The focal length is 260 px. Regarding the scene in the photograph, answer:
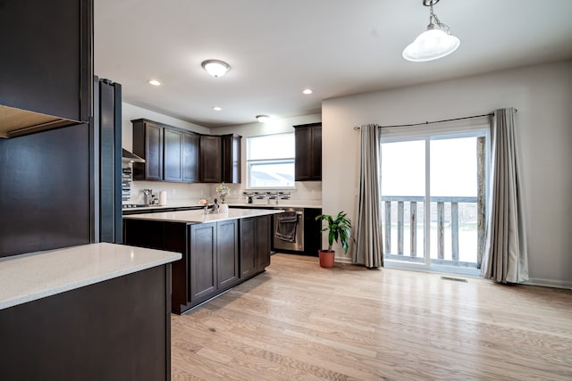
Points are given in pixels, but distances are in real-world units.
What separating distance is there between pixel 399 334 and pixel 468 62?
3.20 m

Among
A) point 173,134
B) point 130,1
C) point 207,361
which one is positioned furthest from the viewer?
point 173,134

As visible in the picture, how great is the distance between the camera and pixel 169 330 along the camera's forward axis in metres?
1.19

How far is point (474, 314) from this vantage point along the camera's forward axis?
246cm

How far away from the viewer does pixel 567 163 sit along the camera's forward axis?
3121 mm

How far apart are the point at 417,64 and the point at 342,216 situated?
7.41 ft

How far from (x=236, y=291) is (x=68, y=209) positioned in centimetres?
212

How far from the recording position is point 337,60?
313 centimetres

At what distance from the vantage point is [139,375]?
107 cm

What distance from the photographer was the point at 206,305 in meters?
2.67

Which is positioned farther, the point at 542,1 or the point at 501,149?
the point at 501,149

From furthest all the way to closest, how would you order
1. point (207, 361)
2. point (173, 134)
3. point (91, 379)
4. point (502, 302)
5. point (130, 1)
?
point (173, 134), point (502, 302), point (130, 1), point (207, 361), point (91, 379)

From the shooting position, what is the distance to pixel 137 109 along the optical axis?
4812 millimetres

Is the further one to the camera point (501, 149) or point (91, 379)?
point (501, 149)

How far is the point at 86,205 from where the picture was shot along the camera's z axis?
4.53 ft

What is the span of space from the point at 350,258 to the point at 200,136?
13.3 feet

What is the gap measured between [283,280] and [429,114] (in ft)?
10.3

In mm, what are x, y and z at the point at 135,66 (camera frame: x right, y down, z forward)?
(-1897, -1565, 3266)

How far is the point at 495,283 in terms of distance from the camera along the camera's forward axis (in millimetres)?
3279

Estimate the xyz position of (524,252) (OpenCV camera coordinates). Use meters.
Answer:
(2.95, 0.76, 3.21)

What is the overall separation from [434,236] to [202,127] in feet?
17.9

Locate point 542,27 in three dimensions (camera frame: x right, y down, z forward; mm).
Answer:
(2485, -1587, 2516)
